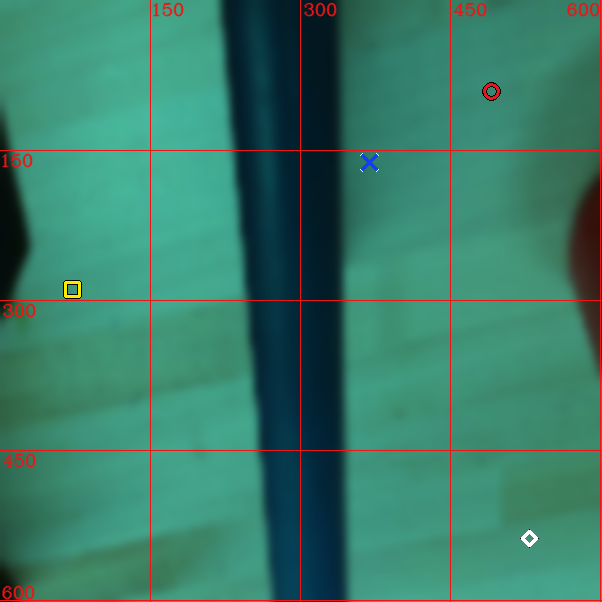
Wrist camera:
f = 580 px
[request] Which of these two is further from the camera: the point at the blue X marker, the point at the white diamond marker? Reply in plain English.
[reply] the point at the white diamond marker
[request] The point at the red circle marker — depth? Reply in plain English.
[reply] 22.1 cm, roughly.
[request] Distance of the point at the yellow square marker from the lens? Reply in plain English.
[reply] Its depth is about 24.9 cm.
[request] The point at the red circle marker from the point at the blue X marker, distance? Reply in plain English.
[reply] 4.9 cm or so.
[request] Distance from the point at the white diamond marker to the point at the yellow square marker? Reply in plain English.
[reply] It's about 25.7 cm.
